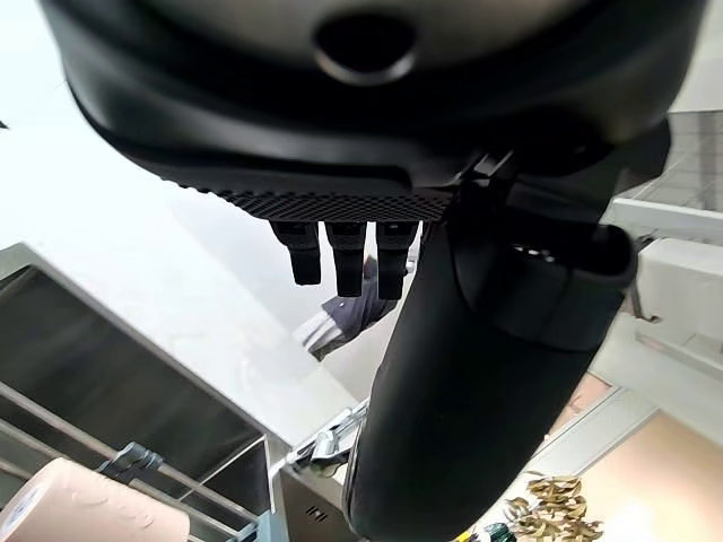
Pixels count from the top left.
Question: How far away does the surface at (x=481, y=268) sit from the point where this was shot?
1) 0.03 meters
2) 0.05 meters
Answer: 2) 0.05 meters

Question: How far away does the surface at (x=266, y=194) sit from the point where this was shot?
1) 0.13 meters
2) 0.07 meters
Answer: 2) 0.07 meters

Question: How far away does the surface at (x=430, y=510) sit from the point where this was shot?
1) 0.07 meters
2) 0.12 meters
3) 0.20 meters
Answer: 1) 0.07 meters

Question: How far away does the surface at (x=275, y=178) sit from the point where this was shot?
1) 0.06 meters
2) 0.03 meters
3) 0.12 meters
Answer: 1) 0.06 meters

